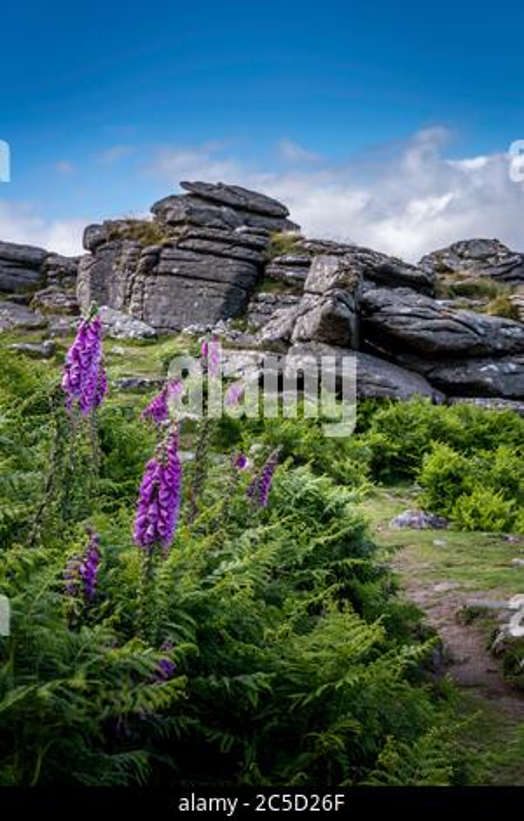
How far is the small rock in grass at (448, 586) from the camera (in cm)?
878.9
